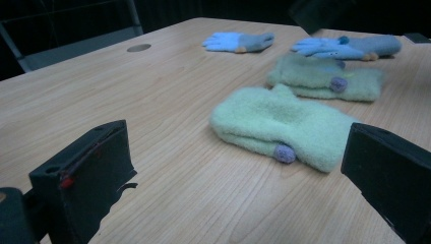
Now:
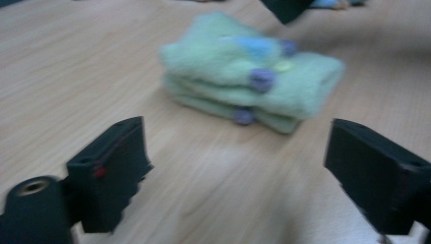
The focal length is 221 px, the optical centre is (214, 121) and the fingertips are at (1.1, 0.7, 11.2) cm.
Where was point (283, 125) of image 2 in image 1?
[324, 163]
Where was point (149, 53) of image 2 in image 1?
[195, 95]
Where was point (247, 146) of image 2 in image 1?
[290, 182]
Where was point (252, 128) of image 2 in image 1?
[294, 166]
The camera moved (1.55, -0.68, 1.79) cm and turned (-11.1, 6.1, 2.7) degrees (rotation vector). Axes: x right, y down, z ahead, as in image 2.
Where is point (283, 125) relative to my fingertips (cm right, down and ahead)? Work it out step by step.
Same point in image 1: (324, 163)
Lens distortion: small, but there's too little parallax to triangulate reliably
Depth: about 14.3 cm
Right of the camera = (x - centre x) * depth / focal length = (283 - 214) * 14.3 / 221 = 4.5 cm
Down from the camera = (y - centre y) * depth / focal length = (125 - 121) * 14.3 / 221 = 0.3 cm
Offset = (right, down, depth) - fingertips = (4.5, 0.3, 14.3) - (1.1, 0.7, 11.2) = (3.4, -0.4, 3.1) cm
Would closing now pinch that exact spot? no
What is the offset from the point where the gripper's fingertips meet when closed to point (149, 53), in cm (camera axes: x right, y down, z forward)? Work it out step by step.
Same point in image 1: (195, 95)
Lens distortion: small
Corrected for the turn = (195, 95) rotated by (11.1, -6.1, -2.7) degrees = (167, 51)
Disparity in x = 167 - 149 = 18 px
Pixels from centre = 167 - 214 = -47 px
Depth = (focal length * move right - pixels from centre * move ahead) / disparity = (221 * 1.55 - (-47) * 1.79) / 18 = (342.55 - (-84.13)) / 18 = 426.68 / 18 = 23.7 cm
Right of the camera = (x - centre x) * depth / focal length = (149 - 214) * 23.7 / 221 = -7.0 cm
Down from the camera = (y - centre y) * depth / focal length = (53 - 121) * 23.7 / 221 = -7.3 cm
Offset = (right, down, depth) - fingertips = (-7.0, -7.3, 23.7) - (1.1, 0.7, 11.2) = (-8.1, -8.0, 12.5) cm
Would closing now pinch that exact spot? no
